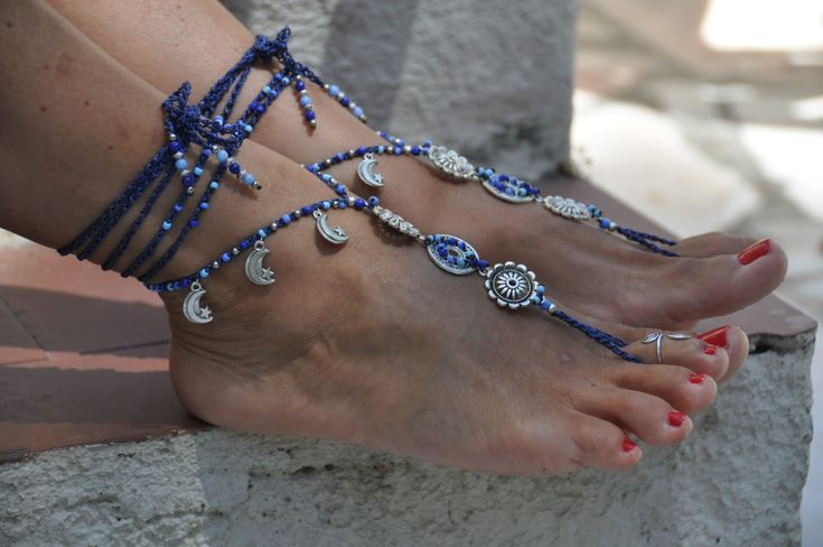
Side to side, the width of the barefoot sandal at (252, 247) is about 4 in.
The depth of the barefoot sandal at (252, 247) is 27 in.
